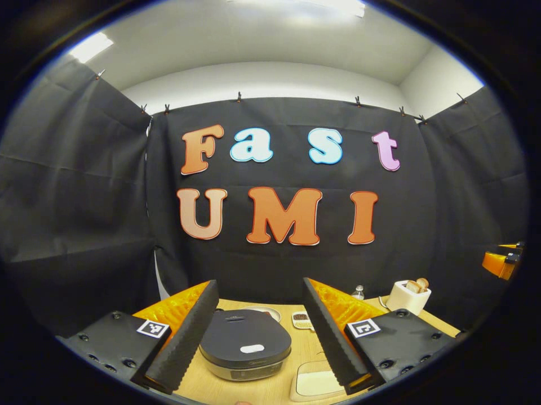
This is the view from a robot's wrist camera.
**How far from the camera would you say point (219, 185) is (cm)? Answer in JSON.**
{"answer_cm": 94.1}

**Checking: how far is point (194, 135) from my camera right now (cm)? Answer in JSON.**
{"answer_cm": 97.9}

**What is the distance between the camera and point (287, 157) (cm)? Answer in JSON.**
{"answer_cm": 91.9}

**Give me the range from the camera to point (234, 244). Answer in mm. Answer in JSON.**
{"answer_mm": 903}

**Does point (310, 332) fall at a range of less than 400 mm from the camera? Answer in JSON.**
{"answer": false}

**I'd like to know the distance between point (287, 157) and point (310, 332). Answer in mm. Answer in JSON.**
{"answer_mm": 947}

